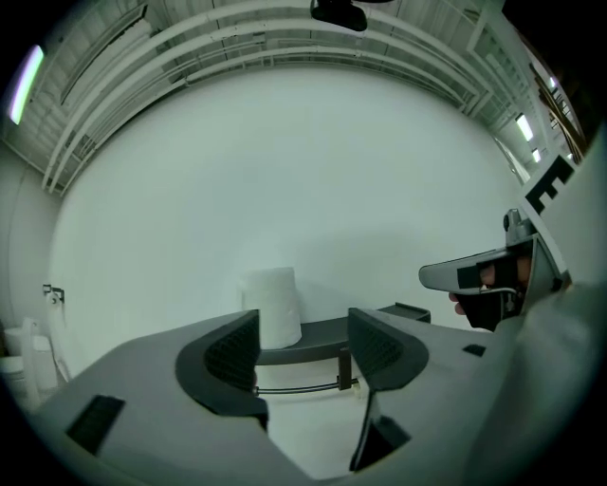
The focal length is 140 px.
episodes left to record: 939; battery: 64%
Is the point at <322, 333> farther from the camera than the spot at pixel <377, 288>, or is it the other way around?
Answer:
the spot at pixel <377, 288>
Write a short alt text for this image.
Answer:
Fisheye view past two gripper jaws toward a pale, plain wall, with a hand holding a grey device at the right.
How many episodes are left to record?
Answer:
939 episodes
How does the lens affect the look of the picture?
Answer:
Strong fisheye distortion with dark corners
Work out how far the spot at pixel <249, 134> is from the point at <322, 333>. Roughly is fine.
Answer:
about 55 centimeters
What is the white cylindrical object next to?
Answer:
It is next to a dark grey bar-like surface, in front of a plain white wall.
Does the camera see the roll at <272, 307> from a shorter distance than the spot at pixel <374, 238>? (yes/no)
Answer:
yes
